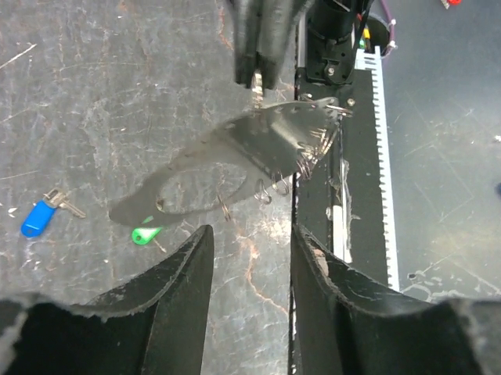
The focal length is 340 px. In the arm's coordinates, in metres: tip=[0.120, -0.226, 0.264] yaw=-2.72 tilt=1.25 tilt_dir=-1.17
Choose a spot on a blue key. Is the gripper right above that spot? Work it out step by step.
Blue key: pixel (38, 219)
Going straight down, the gripper lands at: (237, 283)
Gap right in the picture ≈ -0.228 m
Gap up in the picture ≈ 0.069 m
Picture right, in the arm's axes = (cos(yaw), sin(yaw)) = (cos(-2.72), sin(-2.72)) = (-0.912, -0.409)
Picture up, in the arm's axes = (-sin(yaw), cos(yaw)) = (0.409, -0.912)
Move = gap right × picture right + gap up × picture up = -0.228 × (-0.912, -0.409) + 0.069 × (0.409, -0.912) = (0.236, 0.030) m
Goal = tip + move = (0.120, -0.226) + (0.236, 0.030) = (0.356, -0.196) m
Distance to move = √(0.236² + 0.030²) = 0.238 m
Lined up (within 0.02 m)? 0.238 ≥ 0.02, so no
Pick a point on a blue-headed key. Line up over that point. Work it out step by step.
Blue-headed key: pixel (55, 201)
Going straight down, the gripper lands at: (237, 283)
Gap right in the picture ≈ -0.217 m
Gap up in the picture ≈ 0.093 m
Picture right, in the arm's axes = (cos(yaw), sin(yaw)) = (cos(-2.72), sin(-2.72)) = (-0.912, -0.409)
Picture up, in the arm's axes = (-sin(yaw), cos(yaw)) = (0.409, -0.912)
Move = gap right × picture right + gap up × picture up = -0.217 × (-0.912, -0.409) + 0.093 × (0.409, -0.912) = (0.236, 0.004) m
Goal = tip + move = (0.120, -0.226) + (0.236, 0.004) = (0.356, -0.222) m
Distance to move = √(0.236² + 0.004²) = 0.236 m
Lined up before moving (within 0.02 m)? 0.236 ≥ 0.02, so no
